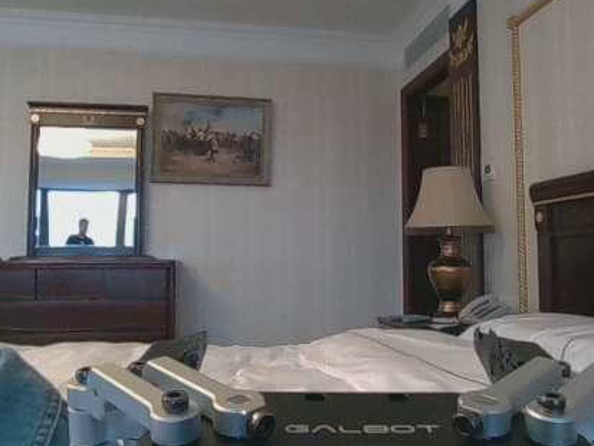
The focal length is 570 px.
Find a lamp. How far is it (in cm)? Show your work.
Location: (448, 203)
Endpoints: (430, 169), (468, 282)
Size in the image = √((468 − 430)² + (282 − 169)²) = 119 px
Real size ≈ 57.5 cm
Depth = focal length × real size ÷ size in the image = 570 × 57.5 ÷ 119 = 275.4 cm
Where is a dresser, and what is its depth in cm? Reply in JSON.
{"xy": [32, 299], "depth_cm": 311.4}
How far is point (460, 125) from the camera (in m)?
3.122
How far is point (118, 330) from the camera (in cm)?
318.9
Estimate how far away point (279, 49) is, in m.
4.001
